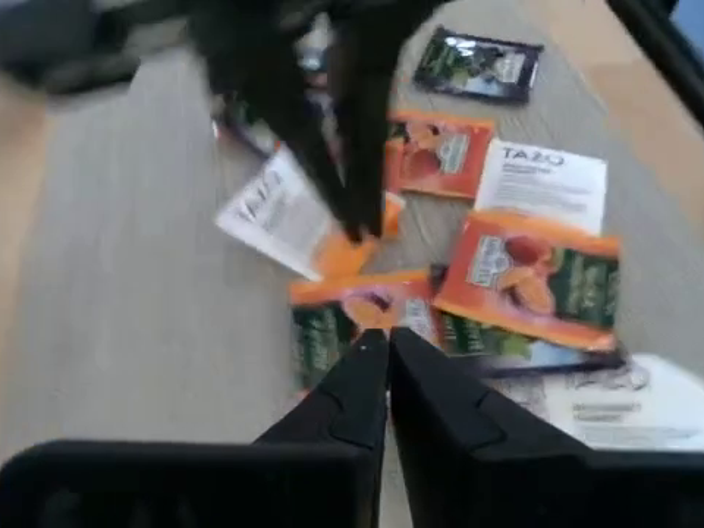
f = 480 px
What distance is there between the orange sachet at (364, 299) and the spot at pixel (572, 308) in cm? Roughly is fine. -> 9 centimetres.
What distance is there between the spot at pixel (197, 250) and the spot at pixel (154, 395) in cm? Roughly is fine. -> 8 centimetres.
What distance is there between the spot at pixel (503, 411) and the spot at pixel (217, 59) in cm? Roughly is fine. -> 13 centimetres.
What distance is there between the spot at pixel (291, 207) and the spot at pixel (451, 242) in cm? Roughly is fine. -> 9 centimetres.
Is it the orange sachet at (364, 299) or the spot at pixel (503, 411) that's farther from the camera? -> The orange sachet at (364, 299).
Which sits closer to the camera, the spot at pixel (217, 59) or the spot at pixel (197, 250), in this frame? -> The spot at pixel (217, 59).
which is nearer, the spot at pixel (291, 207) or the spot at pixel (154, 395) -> The spot at pixel (154, 395).
